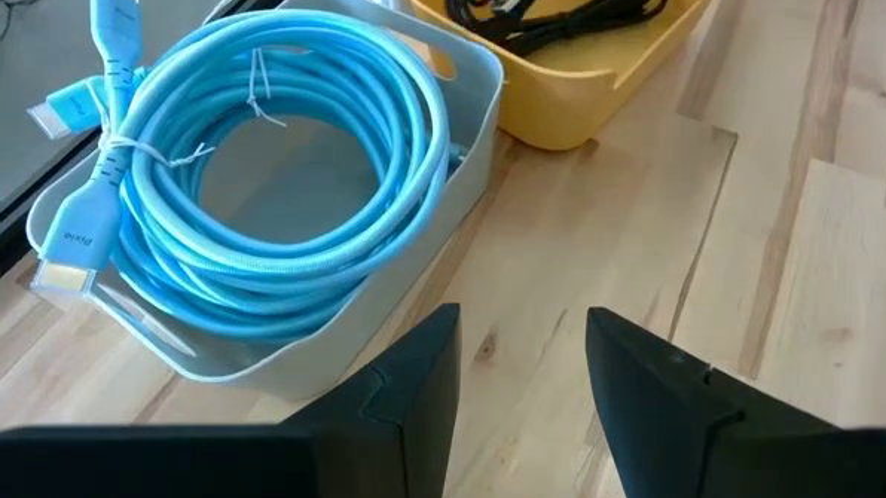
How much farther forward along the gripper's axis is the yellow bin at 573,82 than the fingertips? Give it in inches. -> approx. 5.9 inches
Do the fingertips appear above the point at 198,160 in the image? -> no
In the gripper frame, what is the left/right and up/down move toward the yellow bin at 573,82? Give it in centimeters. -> right: 3.5 centimeters and up: 4.9 centimeters
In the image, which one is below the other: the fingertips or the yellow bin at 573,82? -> the fingertips
